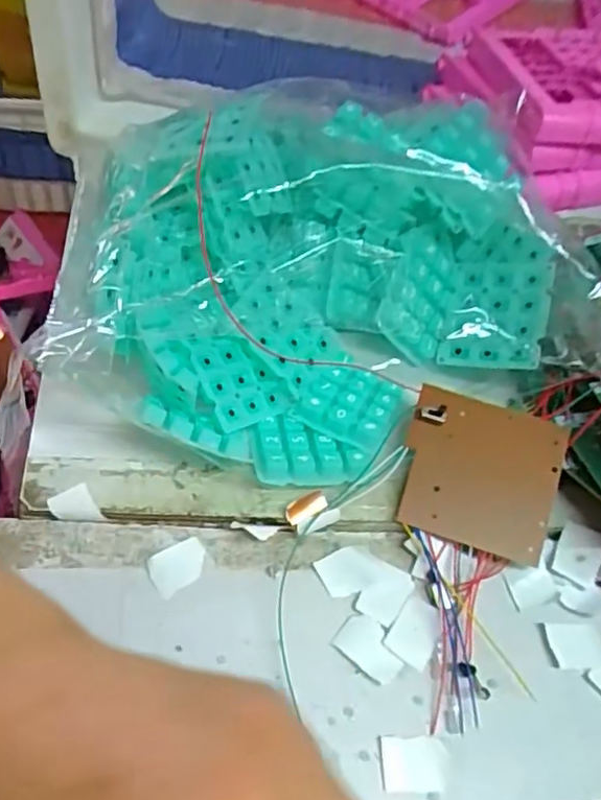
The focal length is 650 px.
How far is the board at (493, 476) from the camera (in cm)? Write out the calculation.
Endpoints: (406, 444), (558, 487)
Real size ≈ 7.8 cm
Apparent size = √((558 − 406)² + (487 − 444)²) = 158 px
Depth = focal length × real size / apparent size = 650 × 7.8 / 158 = 32.1 cm
